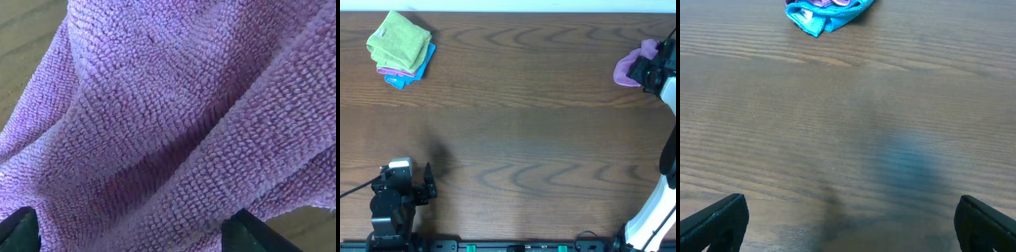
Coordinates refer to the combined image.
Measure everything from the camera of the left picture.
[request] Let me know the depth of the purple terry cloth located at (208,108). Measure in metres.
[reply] 0.090m
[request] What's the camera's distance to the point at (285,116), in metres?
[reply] 0.079m
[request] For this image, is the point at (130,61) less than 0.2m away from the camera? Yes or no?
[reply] yes
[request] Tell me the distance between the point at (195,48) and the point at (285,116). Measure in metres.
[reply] 0.031m
